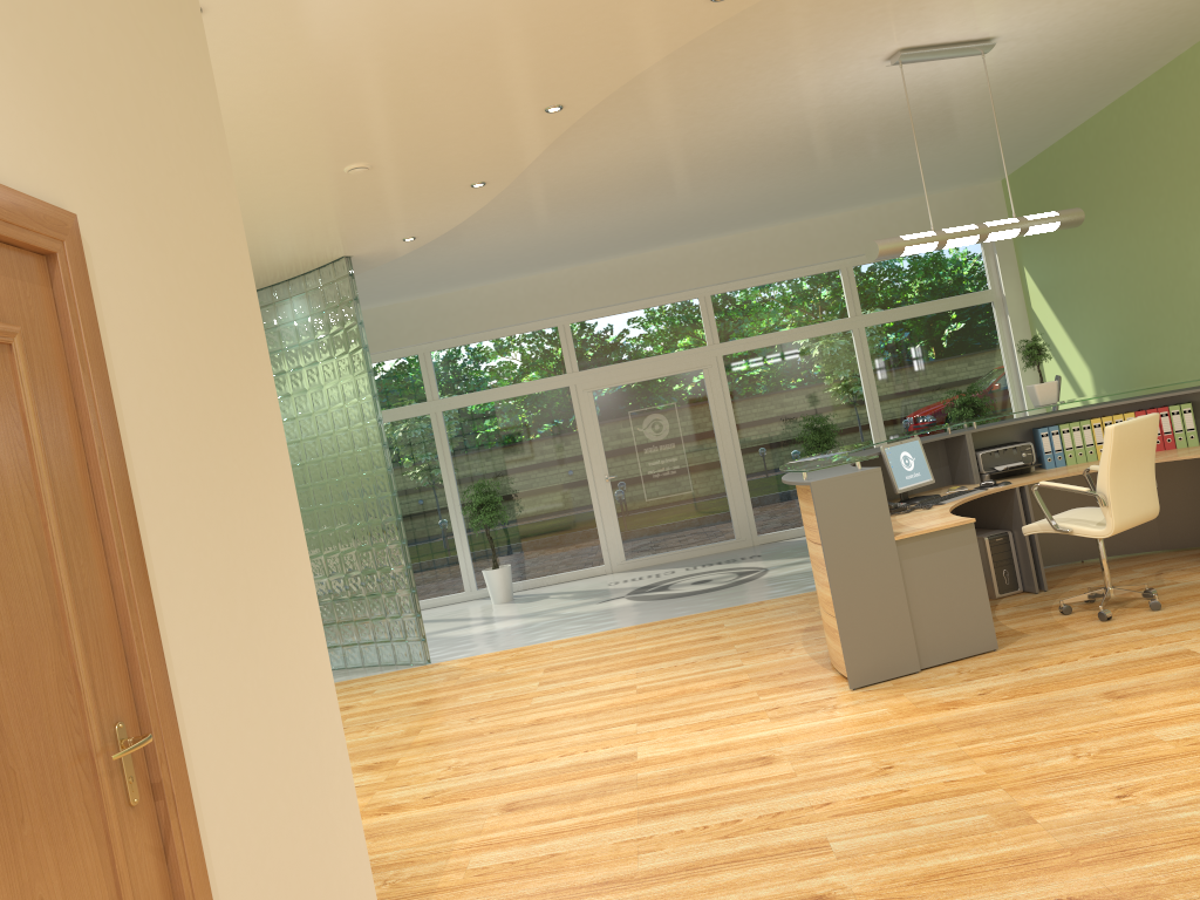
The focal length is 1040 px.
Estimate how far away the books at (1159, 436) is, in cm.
695.5
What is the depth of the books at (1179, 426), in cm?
686.7
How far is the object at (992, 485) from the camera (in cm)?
673.8
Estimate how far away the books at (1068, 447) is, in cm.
719.3
